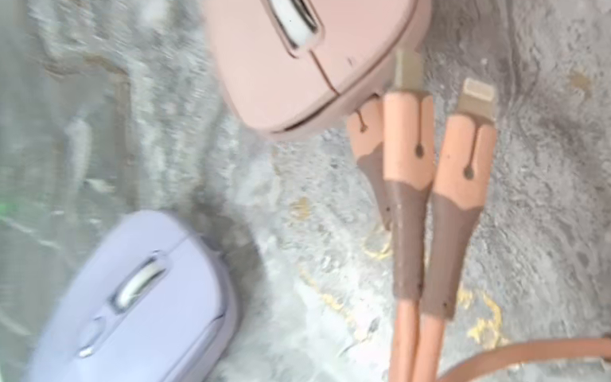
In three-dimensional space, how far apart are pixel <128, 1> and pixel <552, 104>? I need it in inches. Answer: 7.2in
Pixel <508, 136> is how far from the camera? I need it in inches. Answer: 5.9in
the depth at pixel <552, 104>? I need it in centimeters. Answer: 14.3cm
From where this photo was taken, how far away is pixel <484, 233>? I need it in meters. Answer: 0.154m
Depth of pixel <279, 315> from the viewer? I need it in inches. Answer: 7.6in
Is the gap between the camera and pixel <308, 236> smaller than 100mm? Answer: no
